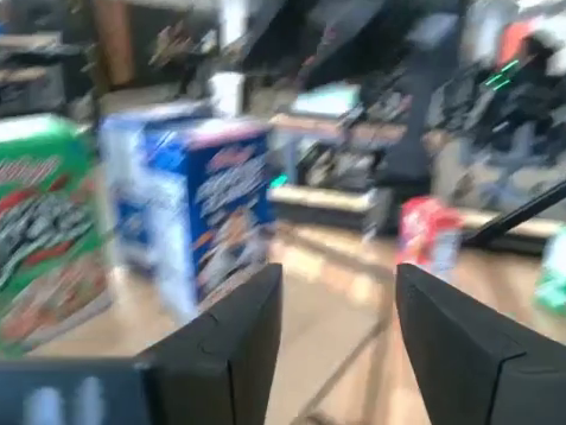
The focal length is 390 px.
**Question:** Could you estimate how far point <223, 82> is from the camera? Reply in plain English.
**Answer:** The depth is 534cm.

**Question:** What's the z-distance of point <93, 83> from the camera? Reply in plain English.
**Answer:** Around 415cm.

**Question:** Is the camera more than 200cm away from point <355, 216>? Return a boolean.
**Answer:** false

**Question:** By what amount is point <167, 26> deeper than point <325, 321>? Reply in plain English.
**Answer:** I'd say 463cm.

